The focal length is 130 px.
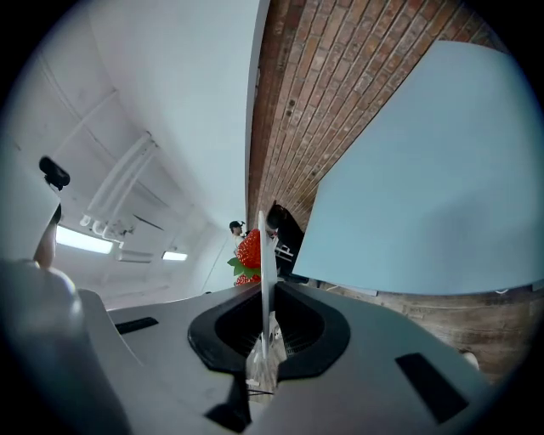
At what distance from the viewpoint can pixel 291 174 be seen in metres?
1.156

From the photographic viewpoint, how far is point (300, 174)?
1.104 metres

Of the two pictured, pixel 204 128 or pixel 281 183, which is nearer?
pixel 204 128

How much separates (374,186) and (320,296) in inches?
18.37

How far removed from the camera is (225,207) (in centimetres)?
237.8

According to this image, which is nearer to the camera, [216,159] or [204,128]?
[204,128]

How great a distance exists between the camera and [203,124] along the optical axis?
782 mm

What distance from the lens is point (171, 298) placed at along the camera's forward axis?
3.303 m

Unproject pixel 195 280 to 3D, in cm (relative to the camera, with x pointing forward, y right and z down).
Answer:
(375.9, -265.2, 217.9)

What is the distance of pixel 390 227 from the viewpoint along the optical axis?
258 mm

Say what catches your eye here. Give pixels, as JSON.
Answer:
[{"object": "strawberry", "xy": [248, 251]}, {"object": "table", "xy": [425, 186]}]

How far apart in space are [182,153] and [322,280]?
5.784ft

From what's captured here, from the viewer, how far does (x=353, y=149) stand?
0.627 metres

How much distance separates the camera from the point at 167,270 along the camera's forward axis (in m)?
3.013

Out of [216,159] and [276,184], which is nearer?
[216,159]

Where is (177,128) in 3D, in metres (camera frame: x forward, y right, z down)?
(0.880, -0.877, -0.822)

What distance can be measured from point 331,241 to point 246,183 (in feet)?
3.717

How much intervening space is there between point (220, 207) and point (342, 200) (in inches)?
94.39
